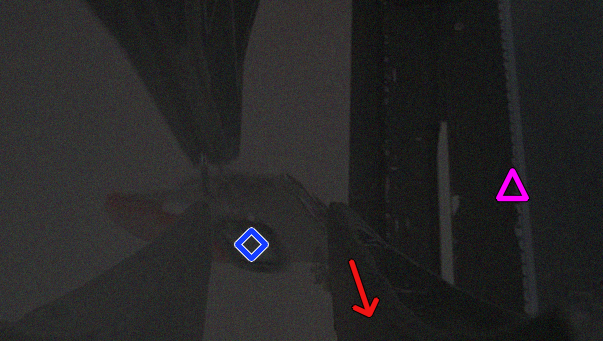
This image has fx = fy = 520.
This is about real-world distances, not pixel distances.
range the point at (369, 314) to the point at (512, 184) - 441 mm
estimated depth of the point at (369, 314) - 85 mm
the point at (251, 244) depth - 160 mm
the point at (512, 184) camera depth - 486 mm
